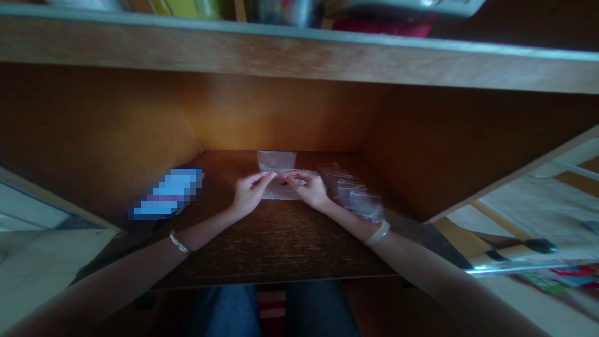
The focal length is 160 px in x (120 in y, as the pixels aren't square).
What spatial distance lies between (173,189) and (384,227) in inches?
16.27

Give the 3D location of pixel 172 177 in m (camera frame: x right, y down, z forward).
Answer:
(-0.272, 0.027, 0.331)

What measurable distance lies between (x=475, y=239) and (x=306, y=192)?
19.70 inches

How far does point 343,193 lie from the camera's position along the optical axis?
0.395m

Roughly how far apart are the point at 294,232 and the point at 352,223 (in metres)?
0.109

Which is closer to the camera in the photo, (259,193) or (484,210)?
(259,193)

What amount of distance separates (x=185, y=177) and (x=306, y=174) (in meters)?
0.271

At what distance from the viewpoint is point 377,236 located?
0.271m

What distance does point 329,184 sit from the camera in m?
0.429

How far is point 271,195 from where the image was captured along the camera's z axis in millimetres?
386

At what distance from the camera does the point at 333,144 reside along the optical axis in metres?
0.566

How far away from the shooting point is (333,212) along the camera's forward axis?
312 millimetres

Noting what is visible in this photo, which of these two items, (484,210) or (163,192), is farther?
(484,210)

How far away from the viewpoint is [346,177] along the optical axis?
44.3 centimetres

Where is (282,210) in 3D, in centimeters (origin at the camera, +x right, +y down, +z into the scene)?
(-3.8, 12.0, 35.1)

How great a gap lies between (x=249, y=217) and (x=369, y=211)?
25.6cm

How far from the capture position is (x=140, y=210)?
280 millimetres

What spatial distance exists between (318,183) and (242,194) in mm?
149

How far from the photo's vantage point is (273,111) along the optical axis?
46.5 centimetres

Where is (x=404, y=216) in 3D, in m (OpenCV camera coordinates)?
(0.230, 0.141, 0.372)
